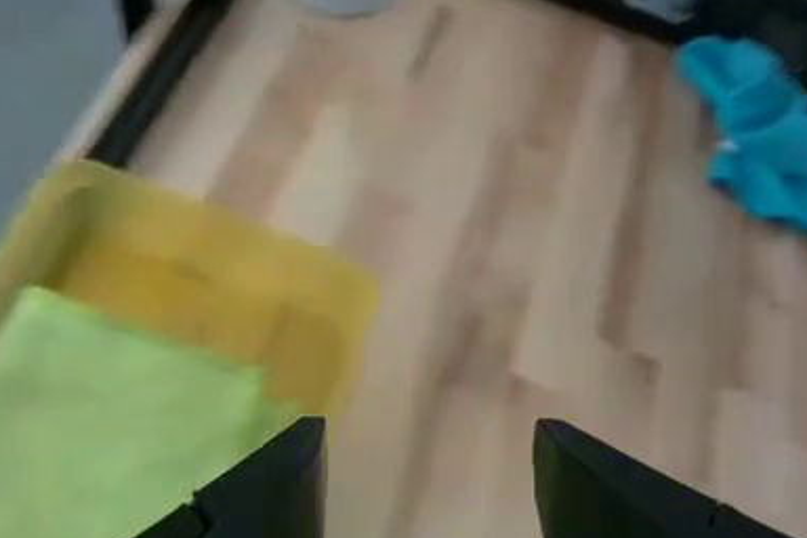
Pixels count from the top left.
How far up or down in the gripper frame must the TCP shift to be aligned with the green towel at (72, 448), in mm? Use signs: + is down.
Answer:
102
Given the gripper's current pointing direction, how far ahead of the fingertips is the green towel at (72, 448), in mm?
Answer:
175
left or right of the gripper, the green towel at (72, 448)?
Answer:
left
